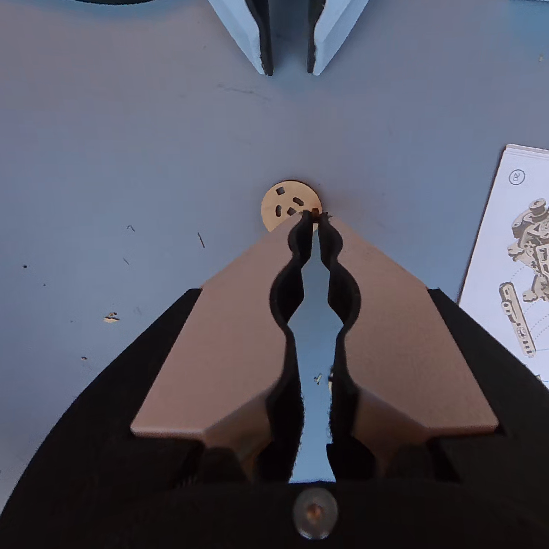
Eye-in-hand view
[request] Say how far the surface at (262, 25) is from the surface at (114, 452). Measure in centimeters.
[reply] Roughly 11.3 cm.
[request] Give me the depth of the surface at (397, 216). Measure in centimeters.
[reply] Roughly 15.6 cm.
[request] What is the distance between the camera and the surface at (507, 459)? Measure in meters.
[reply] Roughly 0.058 m.
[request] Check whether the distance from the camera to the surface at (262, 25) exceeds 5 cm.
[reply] Yes.
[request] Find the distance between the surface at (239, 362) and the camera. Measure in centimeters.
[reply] Roughly 7.9 cm.
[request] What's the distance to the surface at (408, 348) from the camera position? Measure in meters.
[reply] Roughly 0.078 m.
